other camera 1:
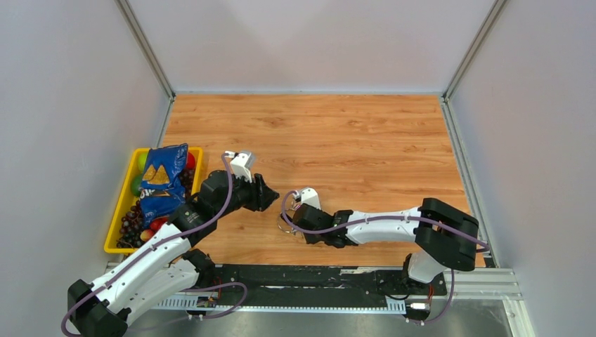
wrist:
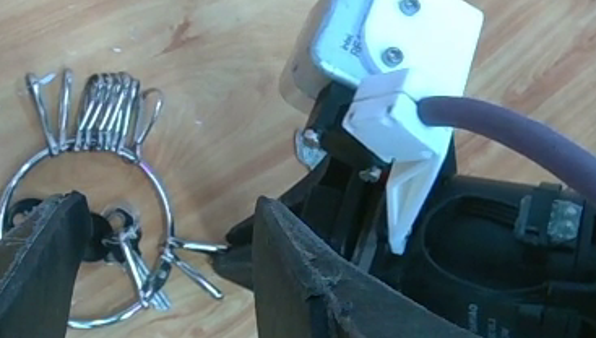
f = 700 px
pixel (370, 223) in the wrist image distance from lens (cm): 23
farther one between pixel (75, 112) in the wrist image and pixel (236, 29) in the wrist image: pixel (236, 29) in the wrist image
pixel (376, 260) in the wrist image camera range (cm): 23
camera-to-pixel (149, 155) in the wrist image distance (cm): 33
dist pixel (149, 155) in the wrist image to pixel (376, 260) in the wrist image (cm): 14
